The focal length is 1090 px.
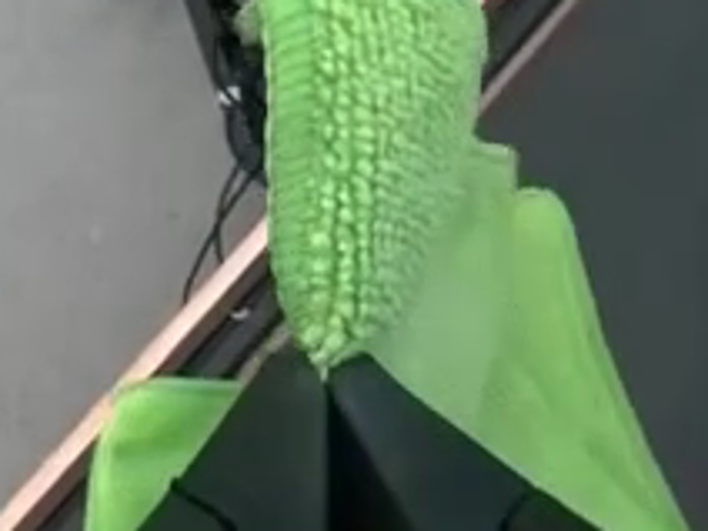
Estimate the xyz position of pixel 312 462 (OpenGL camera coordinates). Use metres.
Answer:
(-0.003, -0.014, -0.080)

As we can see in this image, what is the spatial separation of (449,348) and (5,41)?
1.360 m

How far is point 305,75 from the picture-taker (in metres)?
0.118

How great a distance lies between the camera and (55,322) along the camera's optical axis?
1.263 meters

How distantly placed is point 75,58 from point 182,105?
161mm

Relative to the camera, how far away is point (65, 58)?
136.1 cm

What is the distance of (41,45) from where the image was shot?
1368mm

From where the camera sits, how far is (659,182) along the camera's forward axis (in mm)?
417

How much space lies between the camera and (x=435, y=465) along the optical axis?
0.265 feet

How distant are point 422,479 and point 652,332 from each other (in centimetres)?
33.7

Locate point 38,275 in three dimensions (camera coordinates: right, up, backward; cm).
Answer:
(-38.4, -1.2, -128.0)

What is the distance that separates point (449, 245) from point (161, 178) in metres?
1.207

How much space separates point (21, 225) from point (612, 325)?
1.031 metres

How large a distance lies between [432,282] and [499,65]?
31.3 cm

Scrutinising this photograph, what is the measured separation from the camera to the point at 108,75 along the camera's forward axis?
1352 mm

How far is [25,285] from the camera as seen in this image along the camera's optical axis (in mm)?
1277

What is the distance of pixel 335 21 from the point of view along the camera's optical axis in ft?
0.391

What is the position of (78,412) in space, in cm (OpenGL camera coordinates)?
(-32.0, -17.0, -123.3)
